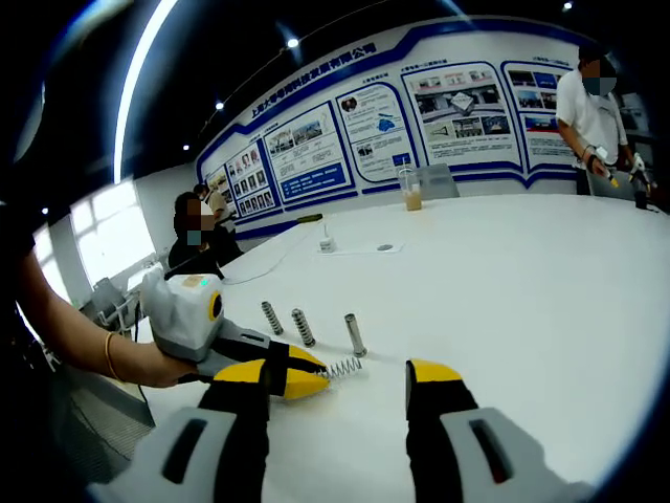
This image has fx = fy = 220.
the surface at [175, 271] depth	55 cm
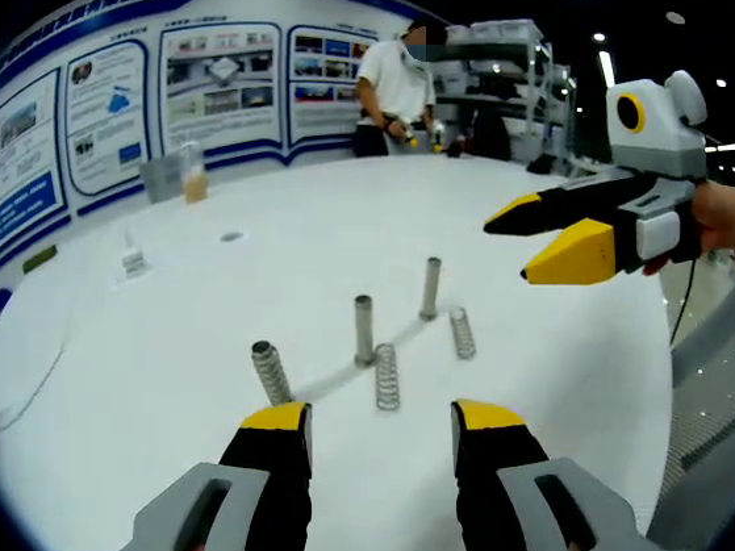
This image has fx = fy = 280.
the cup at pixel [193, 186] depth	64 cm
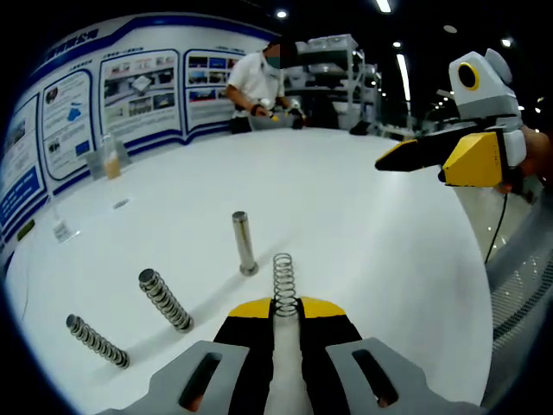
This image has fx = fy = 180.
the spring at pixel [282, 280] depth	15 cm
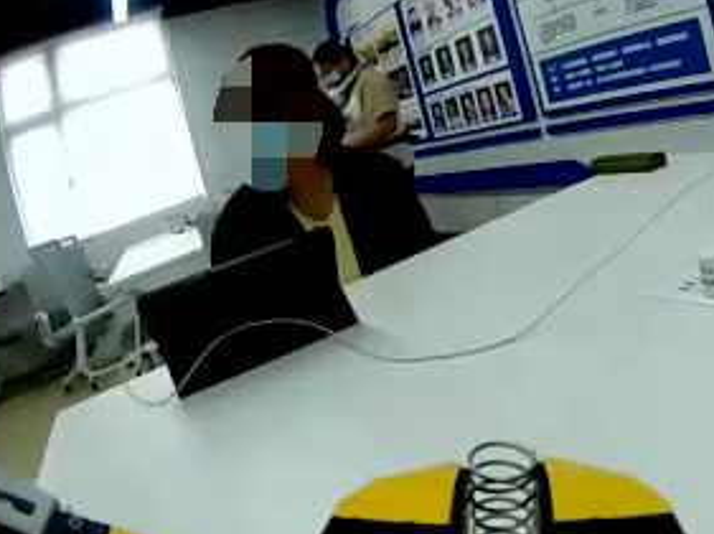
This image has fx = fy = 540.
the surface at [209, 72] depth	444 cm
